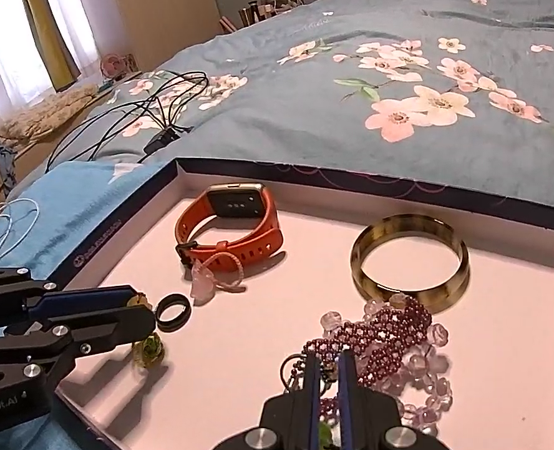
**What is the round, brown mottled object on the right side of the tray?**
A bangle bracelet

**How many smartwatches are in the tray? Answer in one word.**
One

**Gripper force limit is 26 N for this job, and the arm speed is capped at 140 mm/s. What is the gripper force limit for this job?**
26 N

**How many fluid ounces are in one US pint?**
There are 16 US fluid ounces in one US pint.

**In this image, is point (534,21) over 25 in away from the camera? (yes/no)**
yes

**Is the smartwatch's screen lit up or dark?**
Dark

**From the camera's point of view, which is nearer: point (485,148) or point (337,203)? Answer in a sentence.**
Point (337,203) sits closer.

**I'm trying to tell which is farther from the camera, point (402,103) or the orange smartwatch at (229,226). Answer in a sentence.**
It's point (402,103).

